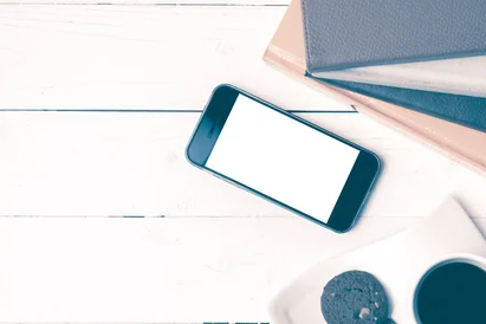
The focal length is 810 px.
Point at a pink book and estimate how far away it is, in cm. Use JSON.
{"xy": [458, 140], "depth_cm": 59.3}
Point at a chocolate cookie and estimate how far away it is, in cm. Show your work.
Position in the image: (354, 303)
Opposite edges: (321, 306), (387, 299)
Span in the image = sqrt((387 - 321)**2 + (306 - 299)**2) = 66 px
Real span ~ 4.8 cm
Depth = focal length * real span / span in the image = 810 * 4.8 / 66 = 58.9 cm
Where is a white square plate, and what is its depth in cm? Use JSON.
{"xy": [401, 290], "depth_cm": 58.5}
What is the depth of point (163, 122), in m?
0.624
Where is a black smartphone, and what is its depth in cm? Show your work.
Position in the image: (282, 159)
Opposite edges: (199, 121), (364, 196)
Span in the image = sqrt((364 - 199)**2 + (196 - 121)**2) = 181 px
Real span ~ 14.0 cm
Depth = focal length * real span / span in the image = 810 * 14.0 / 181 = 62.7 cm
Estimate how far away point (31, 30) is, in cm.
62.7
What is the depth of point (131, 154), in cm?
62.5
